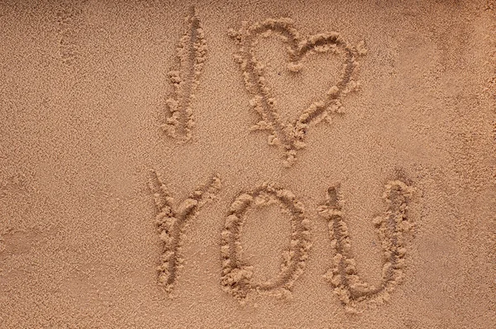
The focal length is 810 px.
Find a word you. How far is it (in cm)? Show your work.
Position in the image: (298, 240)
Edge pixels: (159, 230), (404, 250)
Apparent span = √((404 - 159)² + (250 - 230)²) = 246 px
Real span ≈ 35.6 cm
Depth = focal length × real span / apparent span = 810 × 35.6 / 246 = 117.2 cm
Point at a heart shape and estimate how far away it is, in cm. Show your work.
Position in the image: (295, 64)
Edge pixels: (283, 18), (293, 162)
Apparent span = √((293 - 283)² + (162 - 18)²) = 144 px
Real span ≈ 21.2 cm
Depth = focal length × real span / apparent span = 810 × 21.2 / 144 = 119.2 cm
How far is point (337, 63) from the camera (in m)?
1.197
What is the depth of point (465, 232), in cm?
117.3
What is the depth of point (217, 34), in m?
1.201
